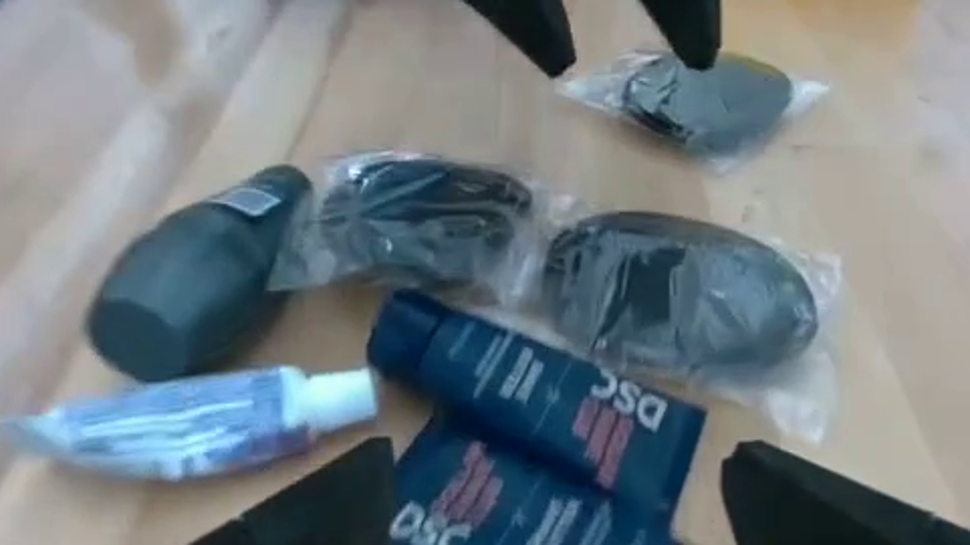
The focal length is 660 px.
The span of the white tube along its longest direction is ten centimetres.
From the image, the width of the white tube is estimated at three centimetres.
Relative to the camera, the white tube sits at a depth of nineteen centimetres.
